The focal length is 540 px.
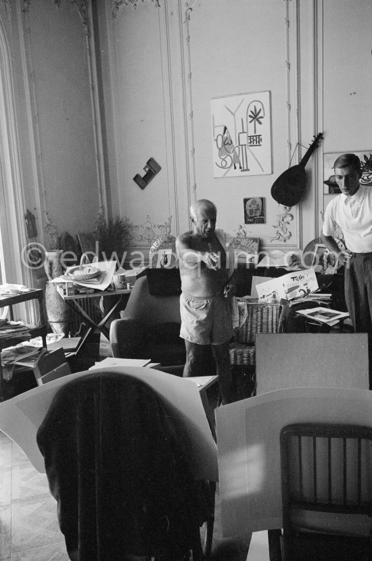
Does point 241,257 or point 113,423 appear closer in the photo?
point 113,423

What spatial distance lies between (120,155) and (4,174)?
1677mm

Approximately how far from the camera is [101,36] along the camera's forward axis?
640 centimetres

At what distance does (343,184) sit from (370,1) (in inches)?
102

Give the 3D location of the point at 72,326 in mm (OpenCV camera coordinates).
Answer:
(-1203, 485, 5758)

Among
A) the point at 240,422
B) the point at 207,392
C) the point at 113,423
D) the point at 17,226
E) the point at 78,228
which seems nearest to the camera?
the point at 240,422

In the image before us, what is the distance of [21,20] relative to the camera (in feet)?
17.6

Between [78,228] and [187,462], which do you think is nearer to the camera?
[187,462]

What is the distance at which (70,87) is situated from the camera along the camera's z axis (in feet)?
19.9

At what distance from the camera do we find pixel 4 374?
4.15 m

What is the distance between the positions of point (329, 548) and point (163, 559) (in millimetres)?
591

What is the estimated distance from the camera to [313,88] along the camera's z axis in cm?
538

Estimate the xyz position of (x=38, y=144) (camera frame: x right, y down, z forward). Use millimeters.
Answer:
(-1525, -1406, 5621)

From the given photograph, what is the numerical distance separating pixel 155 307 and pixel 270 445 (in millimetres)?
3007

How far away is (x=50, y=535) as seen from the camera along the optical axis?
8.27ft

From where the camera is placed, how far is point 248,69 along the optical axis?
5.71 meters

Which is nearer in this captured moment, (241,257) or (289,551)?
(289,551)

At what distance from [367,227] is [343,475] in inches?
95.3

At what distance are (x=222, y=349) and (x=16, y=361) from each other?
1.74 meters

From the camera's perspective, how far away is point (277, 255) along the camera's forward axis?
229 inches

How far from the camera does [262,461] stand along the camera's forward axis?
1376 millimetres

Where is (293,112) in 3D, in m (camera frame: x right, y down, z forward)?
(1.10, -1.72, 5.54)

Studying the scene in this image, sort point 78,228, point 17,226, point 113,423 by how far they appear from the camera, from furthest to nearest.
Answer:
point 78,228 > point 17,226 > point 113,423
